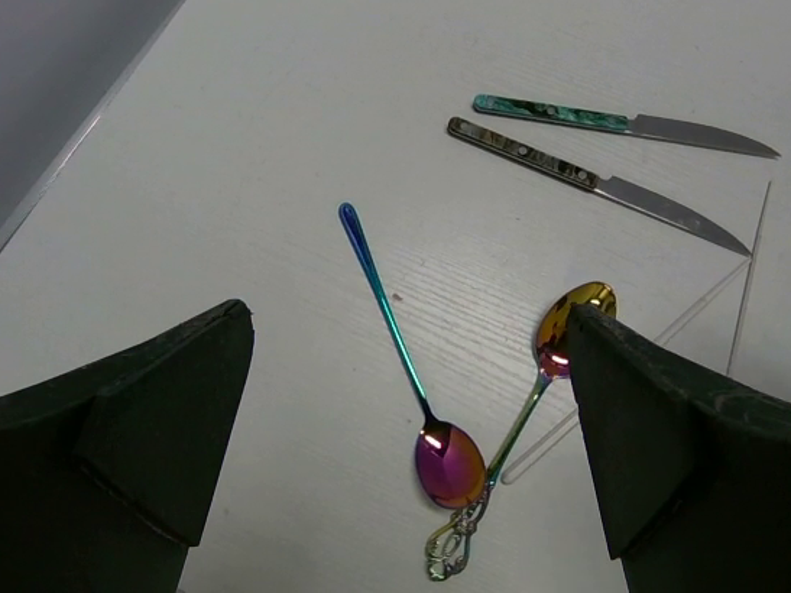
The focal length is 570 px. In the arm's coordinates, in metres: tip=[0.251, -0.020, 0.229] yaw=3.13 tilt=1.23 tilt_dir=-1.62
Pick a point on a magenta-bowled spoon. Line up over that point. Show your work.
Magenta-bowled spoon: pixel (451, 464)
Where the gripper would land: (385, 395)
Error right in the image ≈ 0.039 m
Error up in the image ≈ -0.041 m
Image right, in the arm's axes = (cos(yaw), sin(yaw)) = (cos(3.13), sin(3.13)) = (-1.000, 0.012)
Image up, in the arm's axes = (-sin(yaw), cos(yaw)) = (-0.012, -1.000)
Move = error right * image right + error up * image up = 0.039 * (-1.000, 0.012) + (-0.041) * (-0.012, -1.000) = (-0.039, 0.041) m
New position = tip + move = (0.251, -0.020) + (-0.039, 0.041) = (0.212, 0.021) m
Length of the move = sqrt((-0.039)^2 + 0.041^2) = 0.057 m
Lined up before the move (within 0.02 m)? 0.057 >= 0.02, so no
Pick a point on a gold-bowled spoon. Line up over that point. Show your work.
Gold-bowled spoon: pixel (556, 324)
Where the gripper would land: (385, 395)
Error right in the image ≈ 0.106 m
Error up in the image ≈ 0.043 m
Image right, in the arm's axes = (cos(yaw), sin(yaw)) = (cos(3.13), sin(3.13)) = (-1.000, 0.012)
Image up, in the arm's axes = (-sin(yaw), cos(yaw)) = (-0.012, -1.000)
Move = error right * image right + error up * image up = 0.106 * (-1.000, 0.012) + 0.043 * (-0.012, -1.000) = (-0.107, -0.042) m
New position = tip + move = (0.251, -0.020) + (-0.107, -0.042) = (0.144, -0.062) m
Length of the move = sqrt((-0.107)^2 + (-0.042)^2) = 0.115 m
Lined up before the move (within 0.02 m)? 0.115 >= 0.02, so no
